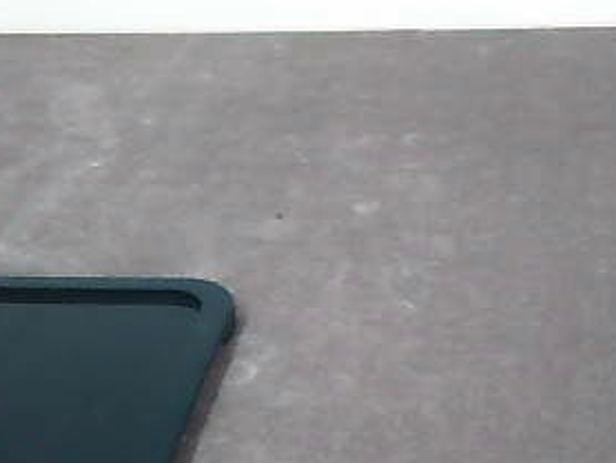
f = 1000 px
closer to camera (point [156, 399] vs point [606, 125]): Point [156, 399].
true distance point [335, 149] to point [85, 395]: 23 centimetres.
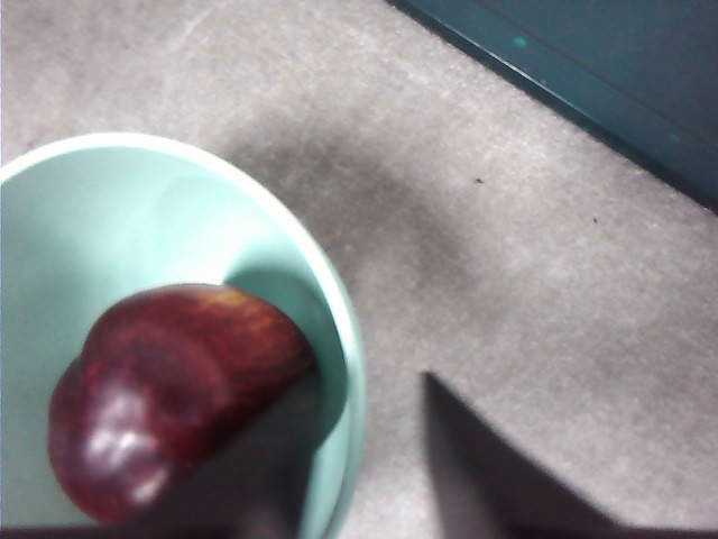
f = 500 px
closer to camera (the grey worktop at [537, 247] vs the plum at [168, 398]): The plum.
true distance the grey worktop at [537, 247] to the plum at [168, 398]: 11 centimetres.
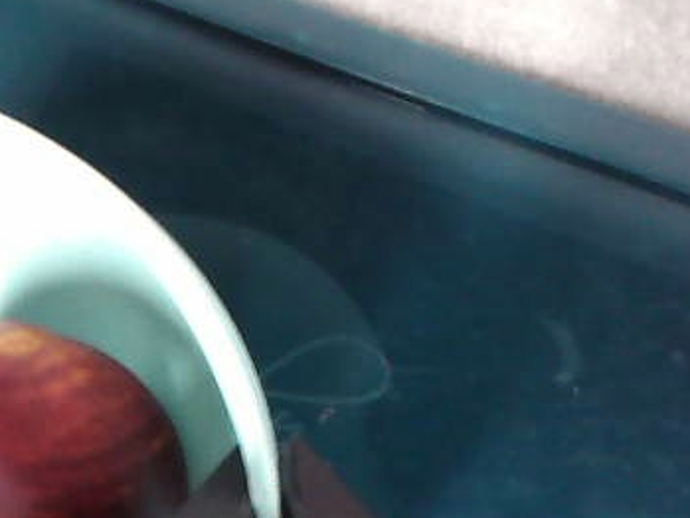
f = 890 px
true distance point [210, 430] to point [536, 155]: 8 centimetres.
